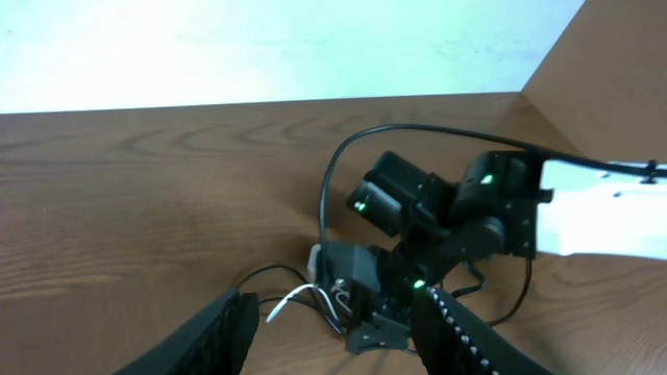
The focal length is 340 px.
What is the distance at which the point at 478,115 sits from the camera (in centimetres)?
92.5

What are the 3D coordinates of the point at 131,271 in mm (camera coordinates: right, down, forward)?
(-277, 113, 456)

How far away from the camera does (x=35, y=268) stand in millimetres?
430

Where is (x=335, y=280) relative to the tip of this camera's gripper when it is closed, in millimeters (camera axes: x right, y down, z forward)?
(0, 62, 254)

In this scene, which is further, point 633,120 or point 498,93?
point 498,93

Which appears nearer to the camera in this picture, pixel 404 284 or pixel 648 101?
pixel 404 284

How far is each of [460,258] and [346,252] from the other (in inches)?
5.42

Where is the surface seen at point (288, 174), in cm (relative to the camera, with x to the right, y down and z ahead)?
(-8.9, -2.5, 63.1)

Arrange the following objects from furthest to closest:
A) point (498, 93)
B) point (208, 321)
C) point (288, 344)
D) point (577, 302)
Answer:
1. point (498, 93)
2. point (577, 302)
3. point (288, 344)
4. point (208, 321)

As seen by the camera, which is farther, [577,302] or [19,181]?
[577,302]

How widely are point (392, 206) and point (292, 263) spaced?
26.3 centimetres

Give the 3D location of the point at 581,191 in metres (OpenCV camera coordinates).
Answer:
(0.166, 0.002, 0.228)

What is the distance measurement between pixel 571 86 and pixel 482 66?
26.6 centimetres

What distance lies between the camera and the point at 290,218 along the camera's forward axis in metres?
0.572

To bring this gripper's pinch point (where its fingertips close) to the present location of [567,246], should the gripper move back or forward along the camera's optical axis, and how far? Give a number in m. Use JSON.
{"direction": "forward", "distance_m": 0.141}

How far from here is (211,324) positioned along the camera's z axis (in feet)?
0.242

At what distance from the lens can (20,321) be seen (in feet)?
1.287

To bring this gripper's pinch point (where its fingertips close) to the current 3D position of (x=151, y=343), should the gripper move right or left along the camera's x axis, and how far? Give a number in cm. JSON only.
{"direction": "left", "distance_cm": 22.4}

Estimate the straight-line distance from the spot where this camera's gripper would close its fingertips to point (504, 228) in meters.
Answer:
0.197

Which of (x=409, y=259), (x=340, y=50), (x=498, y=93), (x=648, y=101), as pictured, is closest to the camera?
(x=409, y=259)

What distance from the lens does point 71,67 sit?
55.0 cm

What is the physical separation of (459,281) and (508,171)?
0.360m

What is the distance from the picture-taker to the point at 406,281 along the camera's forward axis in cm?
32.7

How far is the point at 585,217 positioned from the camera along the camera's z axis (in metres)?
0.224

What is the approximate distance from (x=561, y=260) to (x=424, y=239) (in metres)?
0.512

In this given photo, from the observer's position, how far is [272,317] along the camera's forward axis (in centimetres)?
46.1

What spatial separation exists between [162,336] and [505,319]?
0.507 meters
